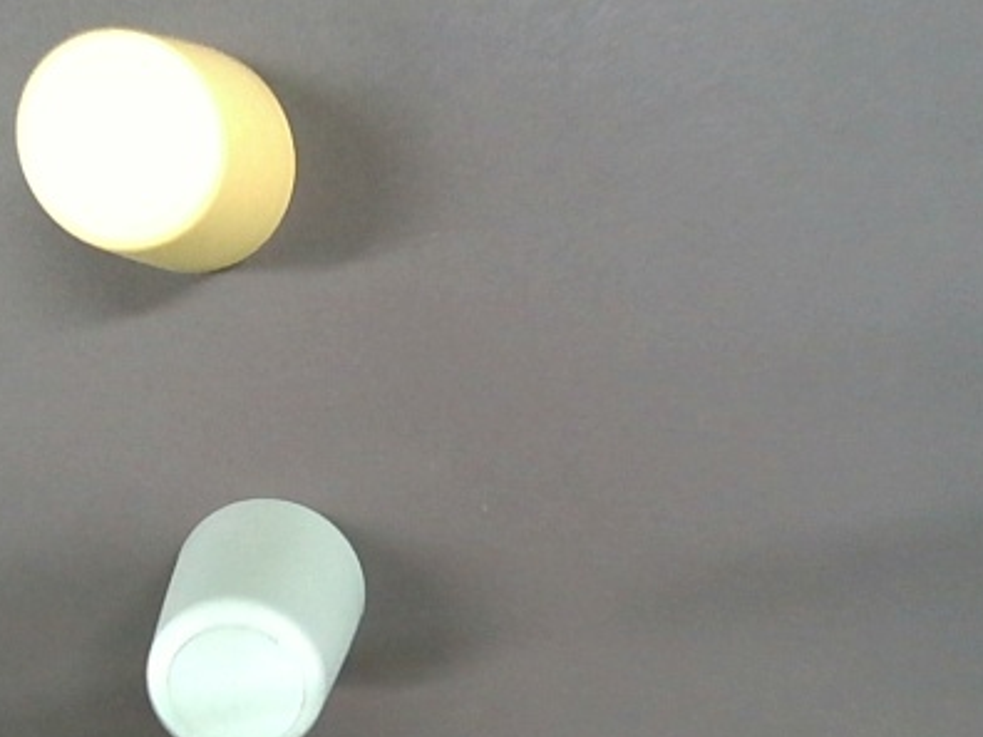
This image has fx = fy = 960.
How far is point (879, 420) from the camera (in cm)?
36.3
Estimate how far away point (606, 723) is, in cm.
39.9
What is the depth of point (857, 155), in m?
0.336
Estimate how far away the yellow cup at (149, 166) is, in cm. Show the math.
Physical size ≈ 5.9 cm
Opposite edges: (124, 257), (186, 42)
Size in the image = √((186 − 124)² + (257 − 42)²) = 224 px
Depth = focal length × physical size / size in the image = 960 × 5.9 / 224 = 25.3 cm
